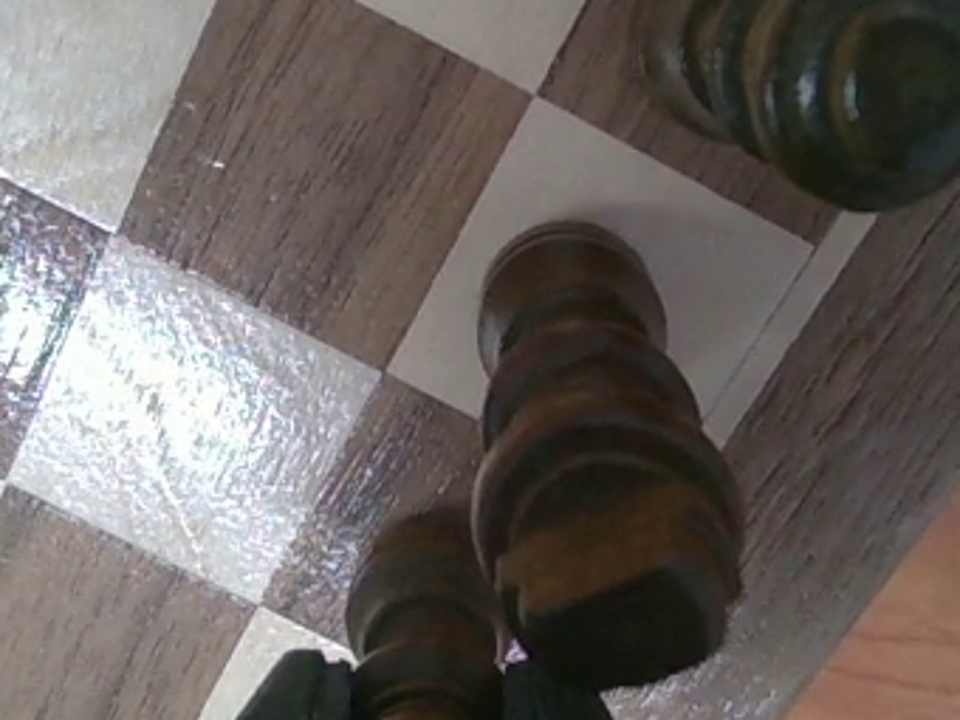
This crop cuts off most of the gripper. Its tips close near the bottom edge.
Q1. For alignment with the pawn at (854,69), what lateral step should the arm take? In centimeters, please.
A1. From here, 2.0 cm right.

